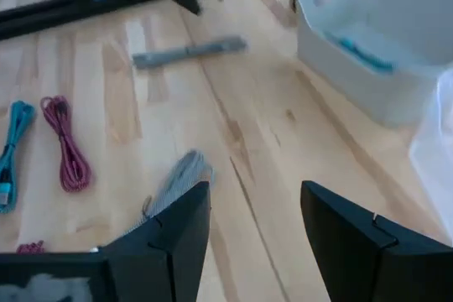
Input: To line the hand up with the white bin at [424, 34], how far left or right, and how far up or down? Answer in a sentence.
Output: Move 8.6 in right and 2.8 in up.
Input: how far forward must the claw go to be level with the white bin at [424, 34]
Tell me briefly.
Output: 10.3 in ahead.
